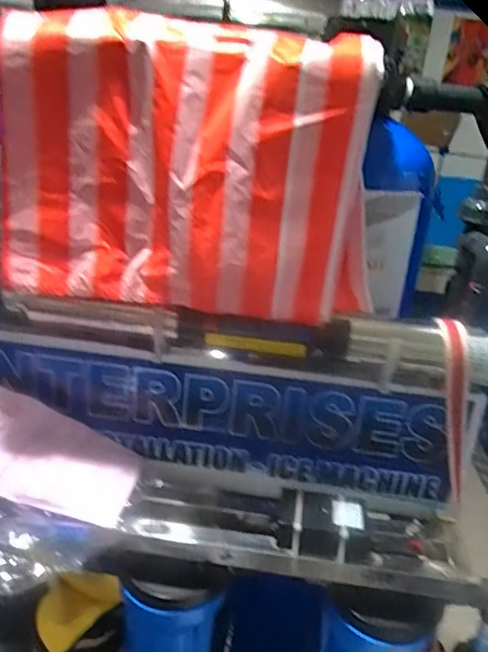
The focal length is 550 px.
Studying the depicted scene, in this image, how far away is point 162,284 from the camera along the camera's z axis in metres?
0.557

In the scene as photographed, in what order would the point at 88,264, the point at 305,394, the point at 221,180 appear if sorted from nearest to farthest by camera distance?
1. the point at 221,180
2. the point at 88,264
3. the point at 305,394

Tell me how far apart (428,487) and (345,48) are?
49.1cm

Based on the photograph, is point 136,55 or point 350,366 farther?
point 350,366

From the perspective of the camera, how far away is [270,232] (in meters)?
0.545

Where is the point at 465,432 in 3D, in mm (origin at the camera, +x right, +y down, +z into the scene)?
(258, 123, 634)

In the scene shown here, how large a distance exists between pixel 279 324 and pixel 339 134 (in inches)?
7.67

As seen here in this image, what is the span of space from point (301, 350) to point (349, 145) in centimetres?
21.8

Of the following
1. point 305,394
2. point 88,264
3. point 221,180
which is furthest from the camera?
point 305,394

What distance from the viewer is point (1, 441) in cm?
65.1

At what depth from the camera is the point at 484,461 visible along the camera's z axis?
2.466 metres

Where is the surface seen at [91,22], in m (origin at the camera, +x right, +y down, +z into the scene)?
(-0.163, -0.323, 0.603)

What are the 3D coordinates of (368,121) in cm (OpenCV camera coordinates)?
(11.9, -19.5, 53.2)

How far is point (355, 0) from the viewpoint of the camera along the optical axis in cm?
67.3

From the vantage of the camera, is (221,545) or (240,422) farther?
(240,422)

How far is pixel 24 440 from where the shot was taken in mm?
663

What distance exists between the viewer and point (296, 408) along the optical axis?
25.64 inches

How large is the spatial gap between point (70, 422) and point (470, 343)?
0.478 m

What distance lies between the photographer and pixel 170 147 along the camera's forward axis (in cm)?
52.5

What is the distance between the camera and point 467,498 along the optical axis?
2.319m

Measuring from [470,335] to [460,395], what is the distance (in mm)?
68

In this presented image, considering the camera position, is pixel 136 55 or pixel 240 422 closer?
pixel 136 55

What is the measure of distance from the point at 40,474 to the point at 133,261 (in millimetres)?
267
